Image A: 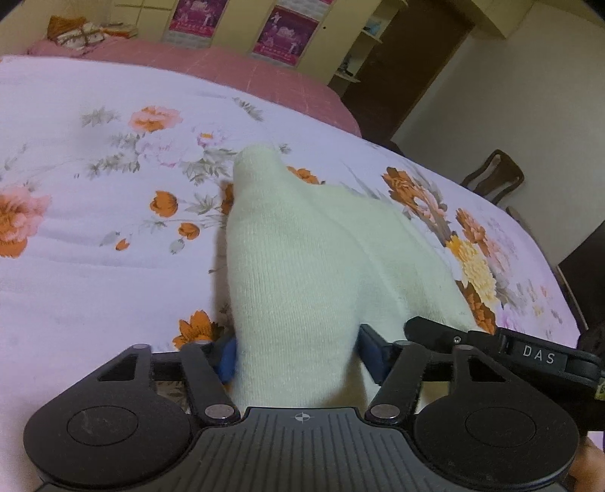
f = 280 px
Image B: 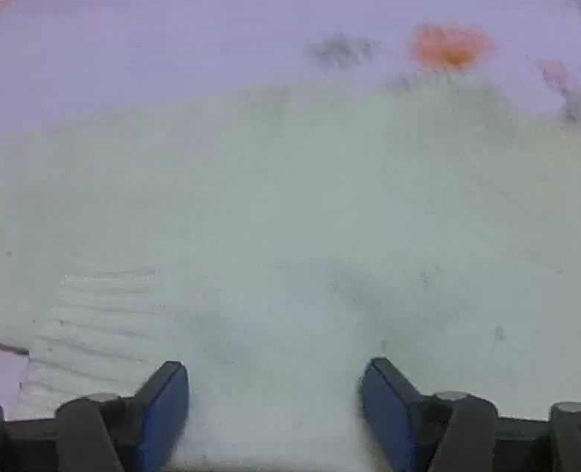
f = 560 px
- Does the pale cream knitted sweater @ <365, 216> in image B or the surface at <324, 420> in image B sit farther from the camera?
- the pale cream knitted sweater @ <365, 216> in image B
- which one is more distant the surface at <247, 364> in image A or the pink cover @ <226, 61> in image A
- the pink cover @ <226, 61> in image A
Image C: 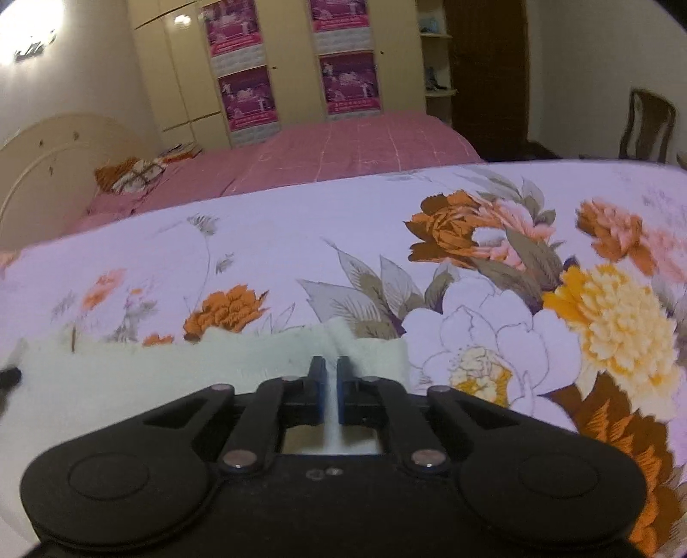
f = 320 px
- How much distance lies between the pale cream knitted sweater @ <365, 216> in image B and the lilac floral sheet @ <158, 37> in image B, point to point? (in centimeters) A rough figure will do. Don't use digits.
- twenty-two centimetres
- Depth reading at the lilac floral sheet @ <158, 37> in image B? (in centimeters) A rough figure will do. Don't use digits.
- thirty-five centimetres
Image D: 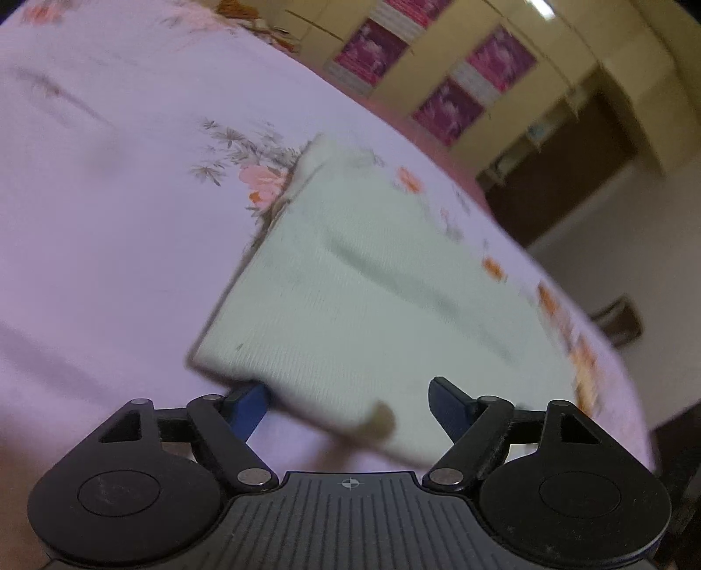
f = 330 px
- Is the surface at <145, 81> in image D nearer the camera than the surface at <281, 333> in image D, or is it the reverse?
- the surface at <281, 333> in image D
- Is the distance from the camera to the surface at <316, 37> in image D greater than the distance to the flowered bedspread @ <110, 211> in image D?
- yes
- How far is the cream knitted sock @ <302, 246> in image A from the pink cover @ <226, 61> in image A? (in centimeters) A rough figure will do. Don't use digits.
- one hundred sixty-four centimetres
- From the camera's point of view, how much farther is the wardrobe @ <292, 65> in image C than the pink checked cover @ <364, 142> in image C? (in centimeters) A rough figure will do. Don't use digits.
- fifty-four centimetres
